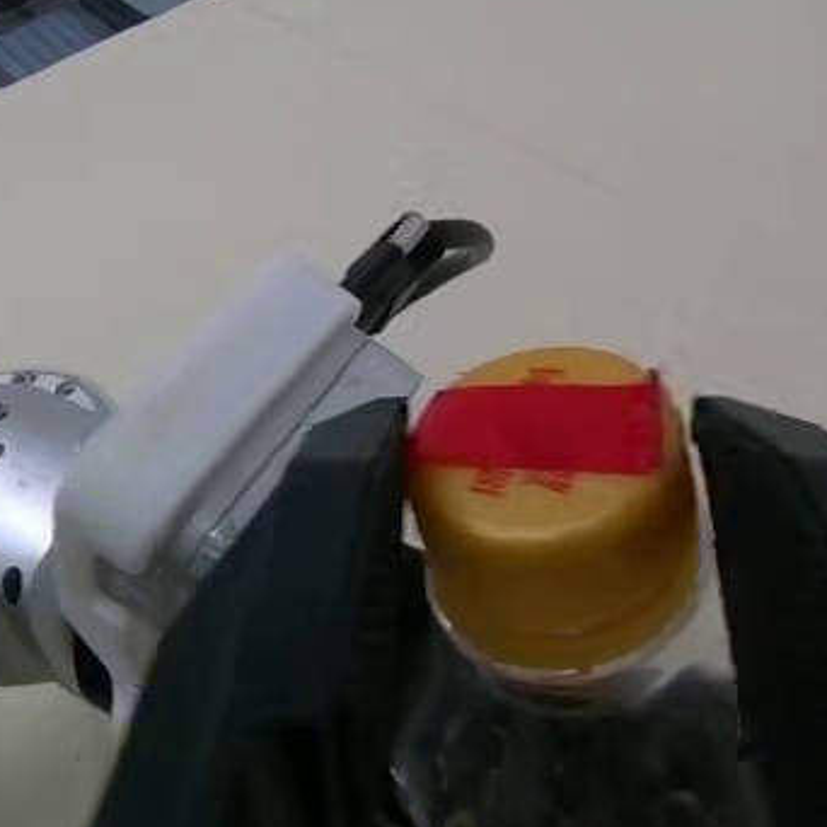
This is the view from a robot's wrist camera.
What's the yellow cap at (557, 489)'s width? Answer in millimeters.
26
depth from camera for the yellow cap at (557, 489)
Answer in millimeters.
88
